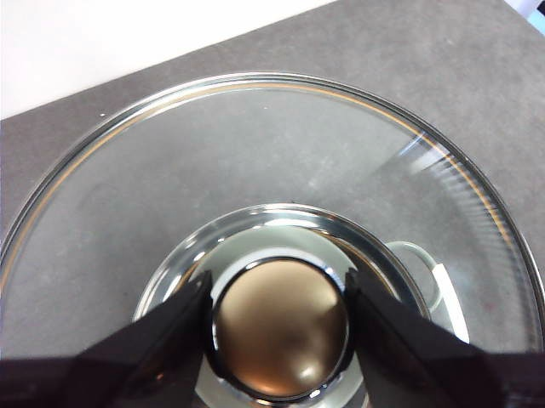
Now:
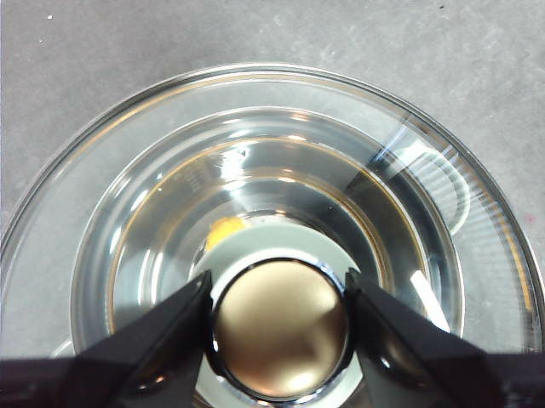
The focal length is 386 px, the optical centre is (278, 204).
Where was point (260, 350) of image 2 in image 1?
moved
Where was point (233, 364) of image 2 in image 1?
moved
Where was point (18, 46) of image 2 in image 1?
[73, 136]
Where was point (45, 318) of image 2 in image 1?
hidden
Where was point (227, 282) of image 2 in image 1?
moved
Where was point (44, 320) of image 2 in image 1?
hidden
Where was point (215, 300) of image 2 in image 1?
moved
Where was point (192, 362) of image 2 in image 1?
on the gripper
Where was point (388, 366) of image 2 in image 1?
on the gripper
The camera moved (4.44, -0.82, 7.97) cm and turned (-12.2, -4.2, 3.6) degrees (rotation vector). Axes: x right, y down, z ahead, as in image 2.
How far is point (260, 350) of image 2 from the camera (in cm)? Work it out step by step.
Match in image 1: it moved, so can't triangulate
Depth by eye ≈ 10.3 cm
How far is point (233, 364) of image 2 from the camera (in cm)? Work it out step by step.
Match in image 1: it moved, so can't triangulate
Depth by eye ≈ 10.2 cm
